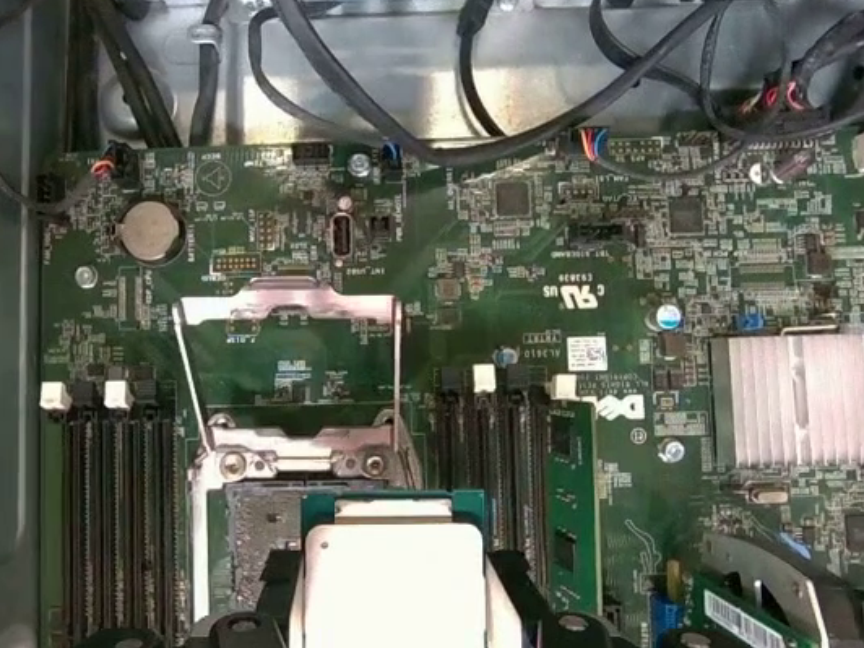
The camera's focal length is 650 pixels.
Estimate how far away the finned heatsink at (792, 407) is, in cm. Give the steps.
Actual span ~ 4.3 cm
Opposite edges: (788, 330), (796, 465)
Span in pixels = sqrt((796 - 788)**2 + (465 - 330)**2) = 135 px
Distance = focal length * actual span / span in pixels = 650 * 4.3 / 135 = 20.7 cm
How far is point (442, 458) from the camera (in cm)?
21.1
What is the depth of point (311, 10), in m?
0.23
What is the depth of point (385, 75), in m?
0.24
